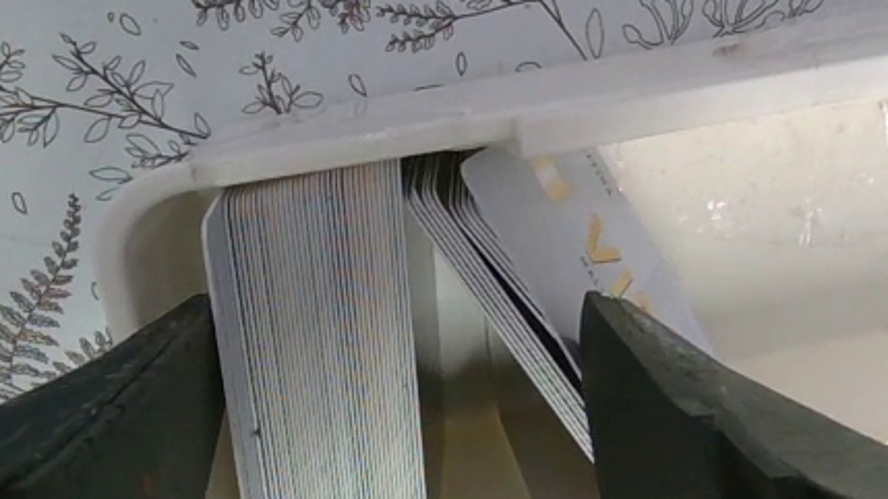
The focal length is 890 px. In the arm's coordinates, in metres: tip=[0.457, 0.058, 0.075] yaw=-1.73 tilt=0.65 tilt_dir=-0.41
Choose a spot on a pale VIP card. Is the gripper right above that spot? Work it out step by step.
Pale VIP card: pixel (551, 201)
Spot straight below the gripper: (407, 310)
Error right in the picture ≈ 0.022 m
Error up in the picture ≈ 0.020 m
Picture right, in the arm's axes = (cos(yaw), sin(yaw)) = (cos(-1.73), sin(-1.73)) = (-0.159, -0.987)
Picture up, in the arm's axes = (-sin(yaw), cos(yaw)) = (0.987, -0.159)
Move = error right × picture right + error up × picture up = 0.022 × (-0.159, -0.987) + 0.020 × (0.987, -0.159) = (0.016, -0.025) m
Goal = tip + move = (0.457, 0.058) + (0.016, -0.025) = (0.473, 0.033) m
Distance to move = √(0.016² + (-0.025)²) = 0.030 m
Lined up (within 0.02 m)? 0.030 ≥ 0.02, so no
